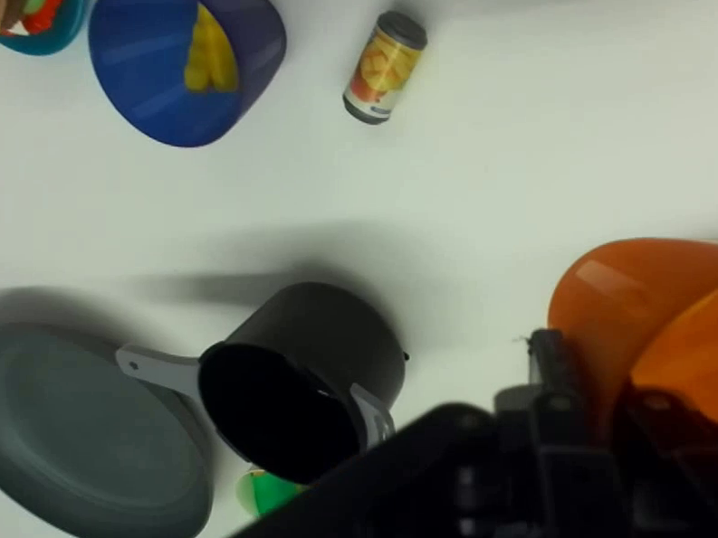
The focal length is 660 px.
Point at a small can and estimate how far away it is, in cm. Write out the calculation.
Location: (397, 42)
Edges: (358, 118), (408, 18)
Span in the image = √((408 - 358)² + (118 - 18)²) = 112 px
Physical span ≈ 5.6 cm
Depth = focal length × physical span / span in the image = 660 × 5.6 / 112 = 33.0 cm
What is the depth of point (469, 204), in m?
0.394
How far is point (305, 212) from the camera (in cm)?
42.3
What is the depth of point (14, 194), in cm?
47.0
